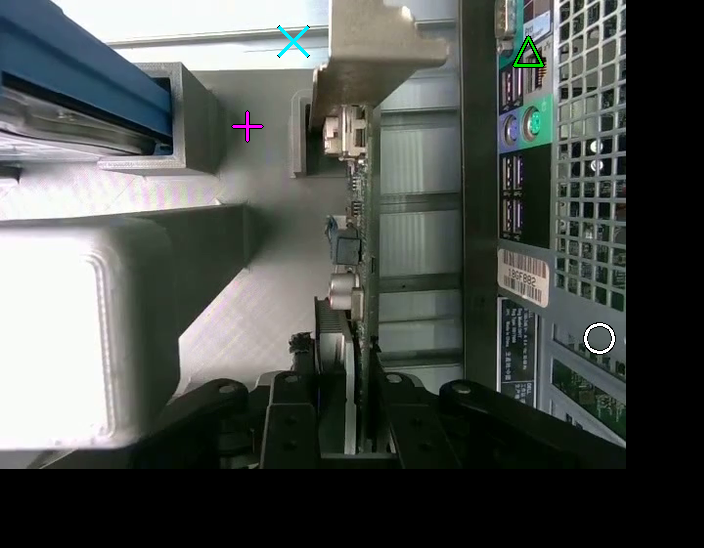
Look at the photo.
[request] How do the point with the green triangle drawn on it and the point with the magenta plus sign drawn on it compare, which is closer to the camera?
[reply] The point with the green triangle drawn on it
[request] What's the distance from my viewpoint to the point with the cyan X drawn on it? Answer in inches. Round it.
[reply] 7 inches
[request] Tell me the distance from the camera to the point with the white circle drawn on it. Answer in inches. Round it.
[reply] 4 inches
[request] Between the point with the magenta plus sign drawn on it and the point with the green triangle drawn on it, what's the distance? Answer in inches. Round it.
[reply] 5 inches
